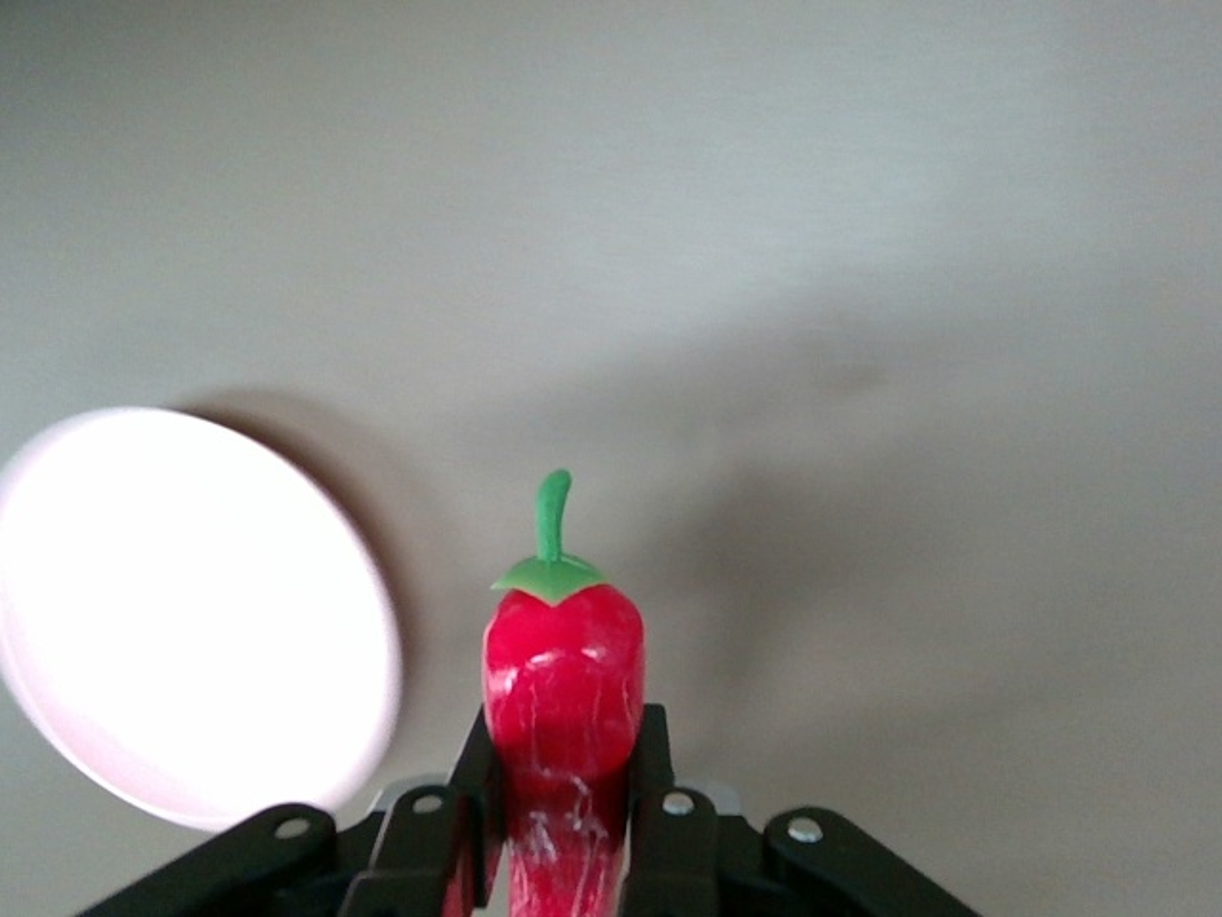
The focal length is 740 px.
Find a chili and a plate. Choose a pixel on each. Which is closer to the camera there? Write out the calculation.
Chili: at (564, 669), depth ≈ 13.1 cm
Plate: at (182, 612), depth ≈ 34.2 cm
Comparison: 13.1 < 34.2
Closer: chili
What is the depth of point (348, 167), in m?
0.292
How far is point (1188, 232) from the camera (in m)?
0.248
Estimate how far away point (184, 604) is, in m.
0.341
